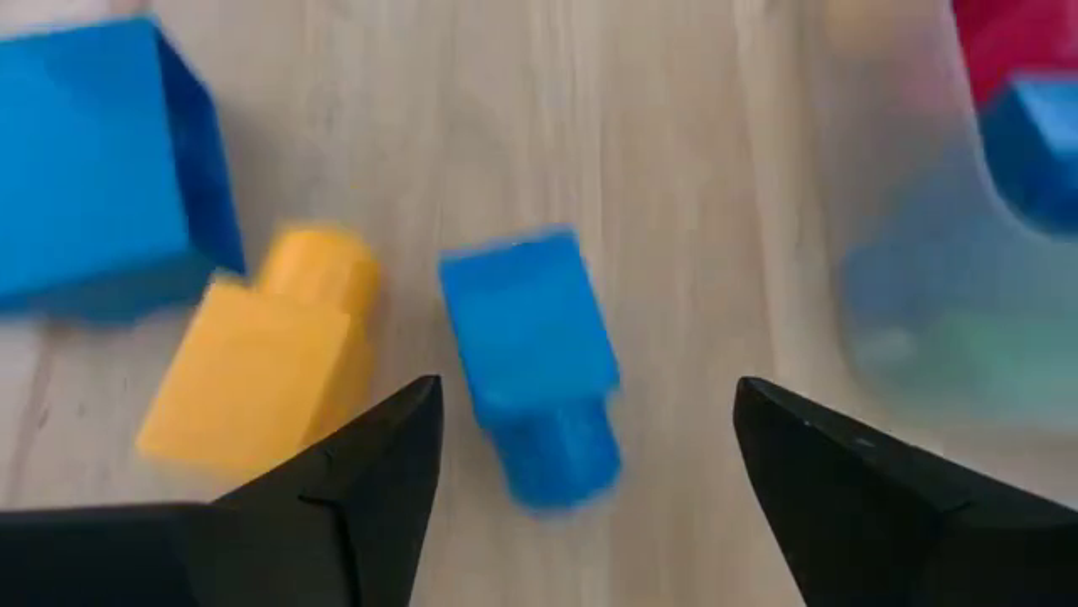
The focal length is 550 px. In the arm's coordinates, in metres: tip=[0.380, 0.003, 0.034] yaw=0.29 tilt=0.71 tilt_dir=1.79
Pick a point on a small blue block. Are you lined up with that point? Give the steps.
Small blue block: at (531, 359)
Where the gripper would land, going straight down: (595, 398)
Gap right in the image: about -0.012 m
Gap up in the image: about 0.008 m
Image right, in the arm's axes = (cos(yaw), sin(yaw)) = (cos(0.29), sin(0.29)) = (0.958, 0.286)
Image up, in the arm's axes = (-sin(yaw), cos(yaw)) = (-0.286, 0.958)
Move = gap right * image right + gap up * image up = -0.012 * (0.958, 0.286) + 0.008 * (-0.286, 0.958) = (-0.014, 0.004) m
Goal = tip + move = (0.380, 0.003) + (-0.014, 0.004) = (0.366, 0.007) m
Length of the move = sqrt((-0.014)^2 + 0.004^2) = 0.015 m
Lined up (within 0.02 m)? 0.015 < 0.02, so yes
